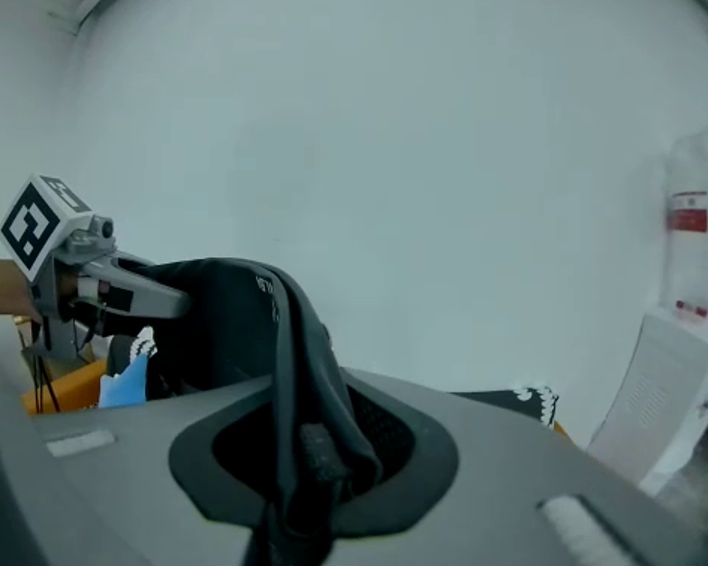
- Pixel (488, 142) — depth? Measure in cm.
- around 39.5 centimetres
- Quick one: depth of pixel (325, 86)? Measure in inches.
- around 15.9 inches
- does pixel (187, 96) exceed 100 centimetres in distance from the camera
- no
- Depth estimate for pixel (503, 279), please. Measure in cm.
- around 45.5 centimetres
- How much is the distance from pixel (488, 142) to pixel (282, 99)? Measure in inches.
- around 18.9 inches
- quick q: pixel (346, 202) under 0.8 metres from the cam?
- yes
